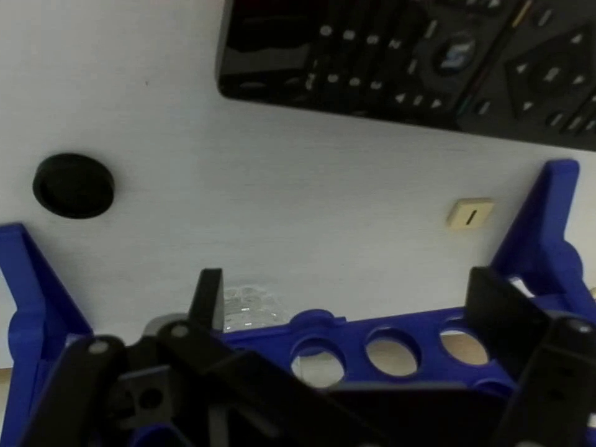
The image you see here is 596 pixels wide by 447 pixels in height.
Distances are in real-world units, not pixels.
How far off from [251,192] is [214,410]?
0.429 ft

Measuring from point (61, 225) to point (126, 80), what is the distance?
0.283 feet

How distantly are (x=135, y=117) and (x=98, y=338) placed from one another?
98 mm

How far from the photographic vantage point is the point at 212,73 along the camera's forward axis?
16.6 cm

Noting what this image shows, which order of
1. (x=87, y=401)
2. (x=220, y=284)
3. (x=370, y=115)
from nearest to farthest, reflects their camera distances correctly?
1. (x=87, y=401)
2. (x=220, y=284)
3. (x=370, y=115)

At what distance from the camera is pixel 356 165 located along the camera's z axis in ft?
0.70

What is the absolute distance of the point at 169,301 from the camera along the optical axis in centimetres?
26.8

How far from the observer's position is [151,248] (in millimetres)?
232

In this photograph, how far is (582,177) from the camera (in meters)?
0.25

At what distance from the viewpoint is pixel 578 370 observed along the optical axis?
9.6 cm

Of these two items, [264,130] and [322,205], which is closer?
[264,130]

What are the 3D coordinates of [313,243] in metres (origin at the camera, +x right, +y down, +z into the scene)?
(0.008, 0.011, 0.252)

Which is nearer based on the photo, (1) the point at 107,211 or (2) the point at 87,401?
(2) the point at 87,401

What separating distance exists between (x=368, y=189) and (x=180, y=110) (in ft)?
0.33

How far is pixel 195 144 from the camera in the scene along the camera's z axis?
0.617 feet

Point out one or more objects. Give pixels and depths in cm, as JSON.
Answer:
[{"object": "black remote", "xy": [421, 69], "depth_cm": 15.4}, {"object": "black round cap", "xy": [73, 186], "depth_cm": 18.7}]

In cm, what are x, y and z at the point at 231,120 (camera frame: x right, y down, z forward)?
(-2.7, -4.2, 18.3)

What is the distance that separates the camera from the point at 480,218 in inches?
9.99
